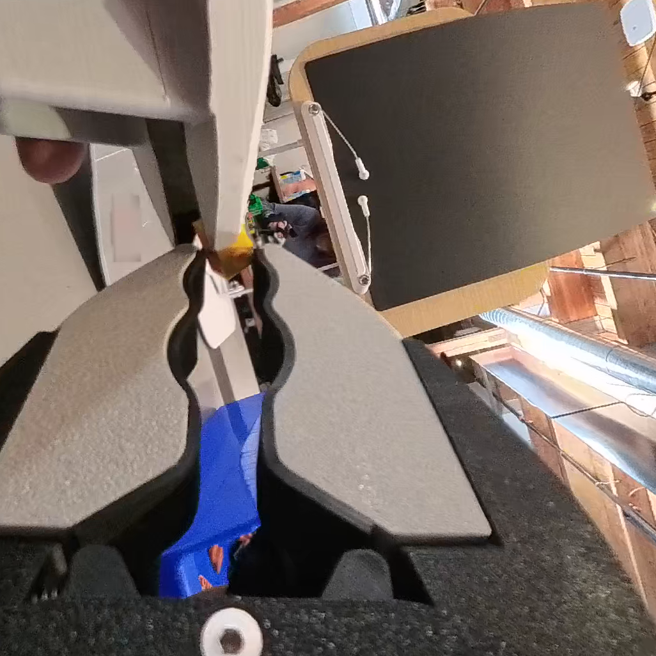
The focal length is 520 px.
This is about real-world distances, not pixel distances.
The distance of the spot at pixel column 600, row 225 from the spot at pixel column 419, row 561 is about 69.9 centimetres.
Of the spot at pixel column 84, row 128 and the spot at pixel column 419, row 561, the shallower in depth is the spot at pixel column 419, row 561.
From the spot at pixel column 308, row 231 to the spot at pixel column 293, row 580 it is 243.1 centimetres.
Along the camera's viewing axis, the spot at pixel column 308, row 231 is 247.3 centimetres out.
The estimated depth of the spot at pixel column 293, row 580 from the camera is 10.3 centimetres.
From the viewpoint of this photo, the spot at pixel column 424, row 544 is 6.9 centimetres away.
Measured point to point, the spot at pixel column 84, row 128 and the spot at pixel column 424, row 544 are 11.5 centimetres apart.
From the viewpoint of this photo, the spot at pixel column 600, row 225 is 67.8 centimetres away.
